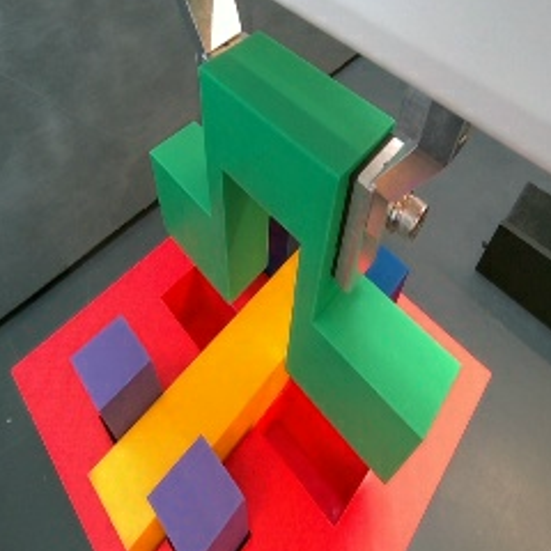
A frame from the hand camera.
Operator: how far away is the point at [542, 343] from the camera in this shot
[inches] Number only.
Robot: 12.6
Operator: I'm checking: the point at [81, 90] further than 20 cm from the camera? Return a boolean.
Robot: true
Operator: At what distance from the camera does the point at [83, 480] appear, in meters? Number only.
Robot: 0.201
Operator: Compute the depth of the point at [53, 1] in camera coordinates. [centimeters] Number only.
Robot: 32.0
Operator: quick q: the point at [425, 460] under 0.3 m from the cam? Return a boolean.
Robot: true
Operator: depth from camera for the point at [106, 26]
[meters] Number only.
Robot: 0.347
